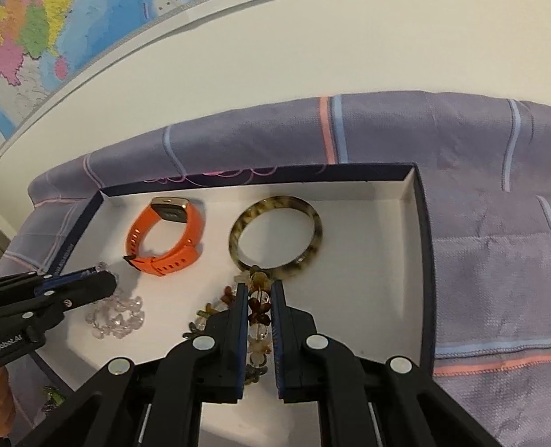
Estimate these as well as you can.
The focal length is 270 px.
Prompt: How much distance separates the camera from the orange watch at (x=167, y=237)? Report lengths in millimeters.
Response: The orange watch at (x=167, y=237) sits about 208 mm away.

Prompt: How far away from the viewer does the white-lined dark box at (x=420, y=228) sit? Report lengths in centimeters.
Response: It's 12.9 cm away.

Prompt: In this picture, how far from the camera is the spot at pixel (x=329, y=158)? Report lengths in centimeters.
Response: Approximately 22.8 cm.

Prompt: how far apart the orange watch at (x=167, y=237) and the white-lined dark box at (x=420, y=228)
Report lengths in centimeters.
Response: About 18.2 cm, straight-line.

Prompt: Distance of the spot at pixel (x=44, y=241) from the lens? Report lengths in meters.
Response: I'd say 0.286 m.

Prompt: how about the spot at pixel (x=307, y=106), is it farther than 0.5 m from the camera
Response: no

